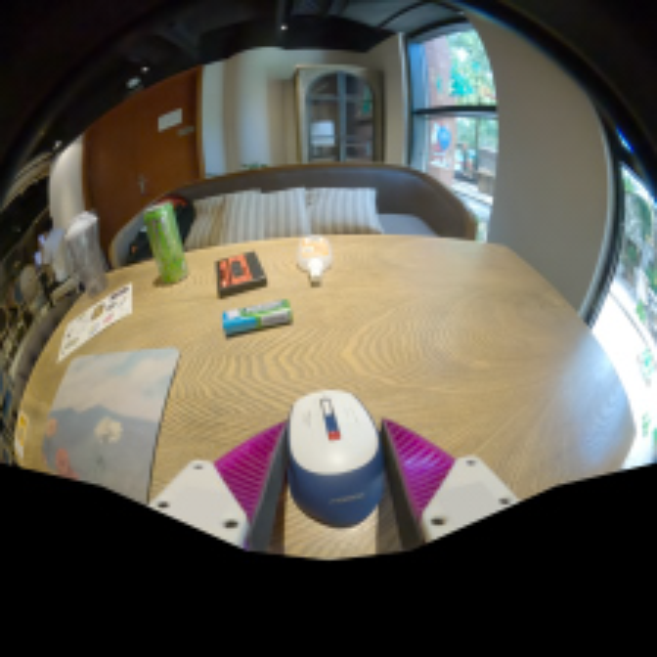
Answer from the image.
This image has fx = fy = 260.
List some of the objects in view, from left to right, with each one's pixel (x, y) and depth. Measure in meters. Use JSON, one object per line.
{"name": "green can", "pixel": [159, 221], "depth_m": 0.330}
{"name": "striped pillow", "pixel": [206, 230], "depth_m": 1.134}
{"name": "black and red cassette", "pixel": [236, 274], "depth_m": 0.383}
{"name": "green snack pack", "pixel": [250, 318], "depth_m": 0.288}
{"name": "striped pillow", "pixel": [283, 212], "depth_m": 1.097}
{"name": "clear plastic bottle", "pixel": [315, 253], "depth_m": 0.408}
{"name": "striped pillow", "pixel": [329, 209], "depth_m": 1.106}
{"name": "brown sofa", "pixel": [409, 200], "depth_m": 1.254}

